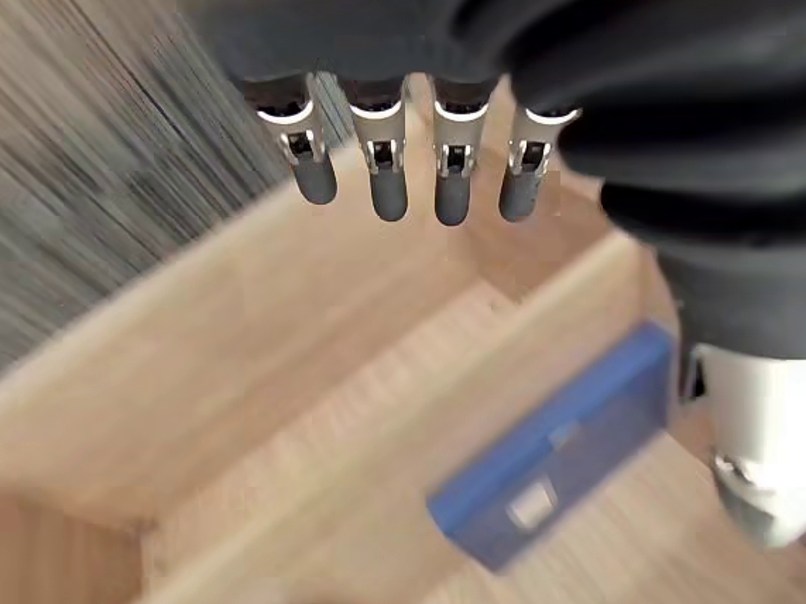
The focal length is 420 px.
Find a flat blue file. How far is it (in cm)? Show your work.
Location: (552, 453)
Endpoints: (452, 543), (670, 366)
Span in the image = sqrt((670 - 452)**2 + (543 - 366)**2) = 281 px
Real span ~ 28.7 cm
Depth = focal length * real span / span in the image = 420 * 28.7 / 281 = 42.9 cm
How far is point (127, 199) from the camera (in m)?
0.555
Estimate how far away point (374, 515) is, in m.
0.372
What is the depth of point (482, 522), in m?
0.424
